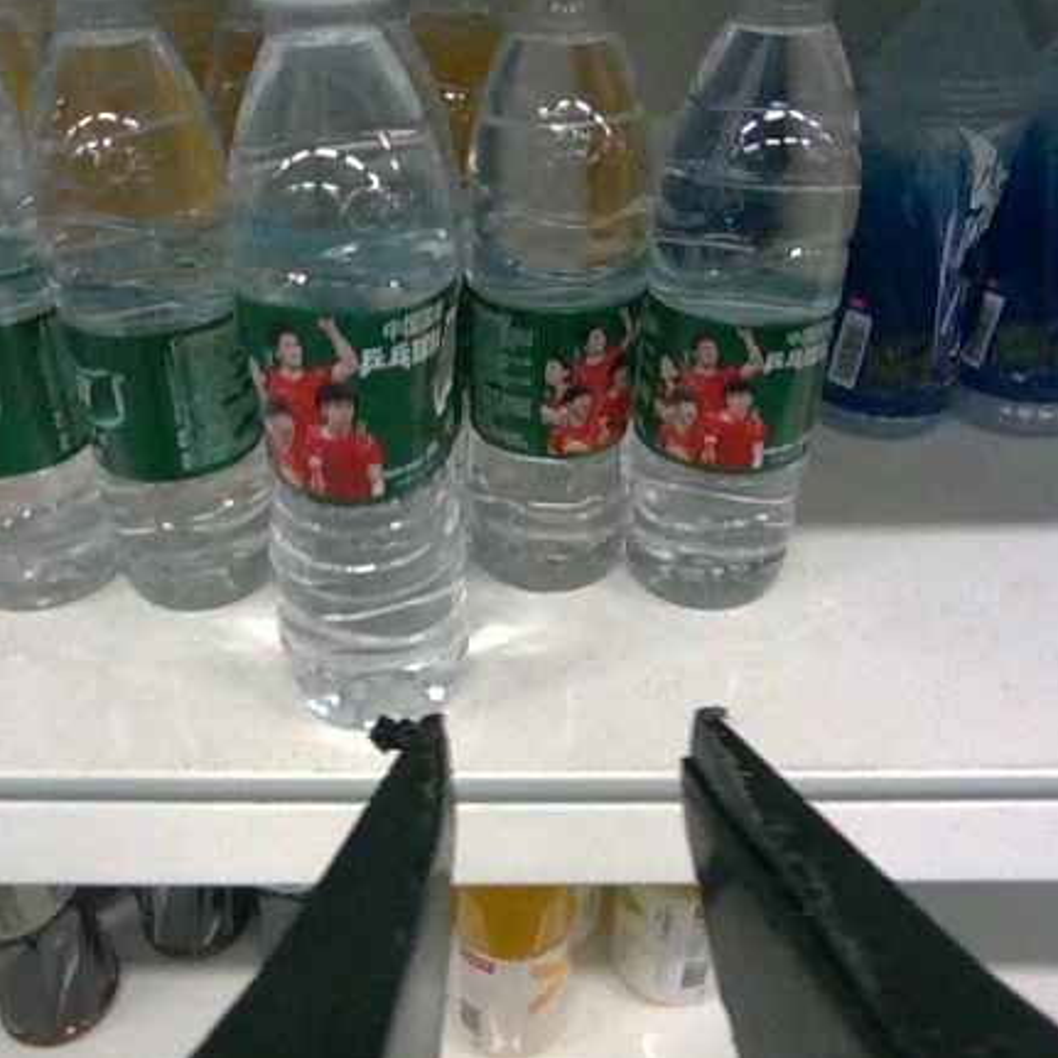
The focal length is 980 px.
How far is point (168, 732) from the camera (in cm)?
32.3
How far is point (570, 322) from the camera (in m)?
0.318
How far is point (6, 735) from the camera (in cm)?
32.2
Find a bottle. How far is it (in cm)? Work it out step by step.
Location: (757, 207)
Endpoints: (655, 244), (842, 271)
Apparent size = √((842 − 655)² + (271 − 244)²) = 189 px
Real size ≈ 5.8 cm
Depth = focal length × real size ÷ apparent size = 980 × 5.8 ÷ 189 = 30.1 cm
